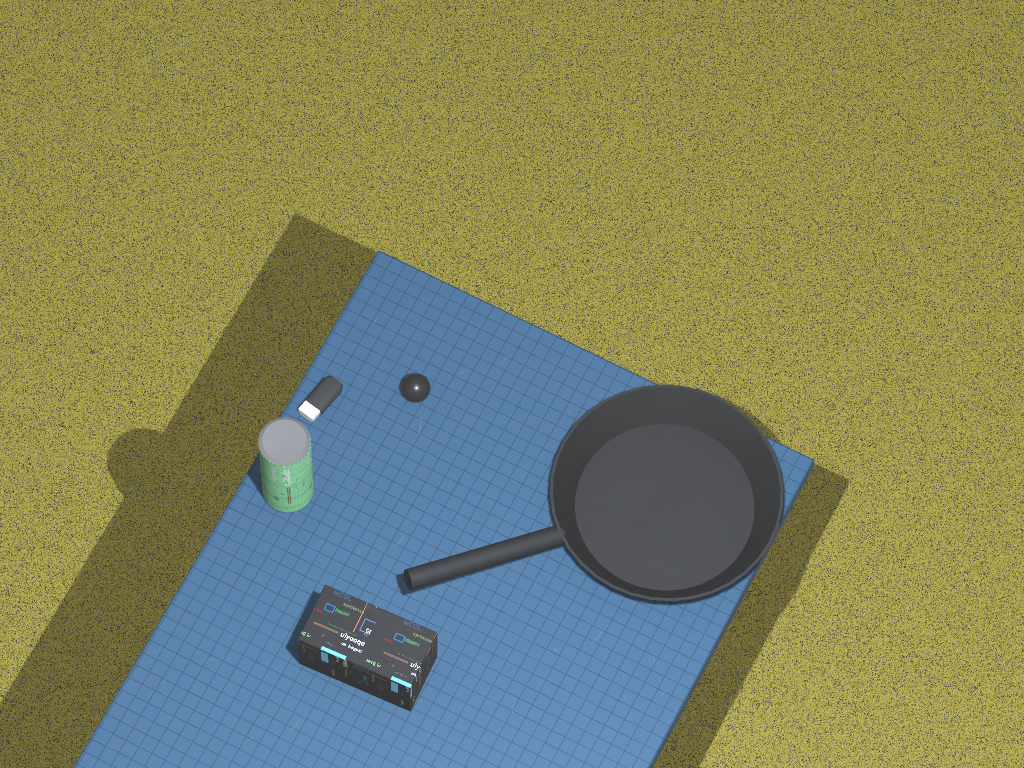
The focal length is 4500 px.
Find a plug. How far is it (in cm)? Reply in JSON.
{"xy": [321, 398], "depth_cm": 468.5}
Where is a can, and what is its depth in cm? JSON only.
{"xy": [286, 464], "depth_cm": 452.8}
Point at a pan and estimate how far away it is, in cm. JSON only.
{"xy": [651, 498], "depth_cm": 465.7}
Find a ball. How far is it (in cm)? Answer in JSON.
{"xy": [415, 387], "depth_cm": 467.4}
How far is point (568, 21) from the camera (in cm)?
577.6
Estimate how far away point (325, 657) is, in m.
4.53
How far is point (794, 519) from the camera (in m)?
5.51
